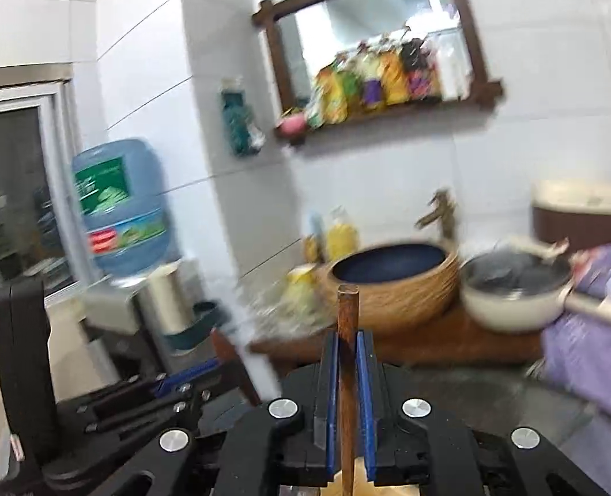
The estimated depth of the spot at pixel [515, 175] from the camera is 945 mm.
The spot at pixel [175, 185] lies at roughly 1030 mm from the camera.
Of the spot at pixel [278, 229] and the spot at pixel [547, 295], the camera is farther from the spot at pixel [278, 229].
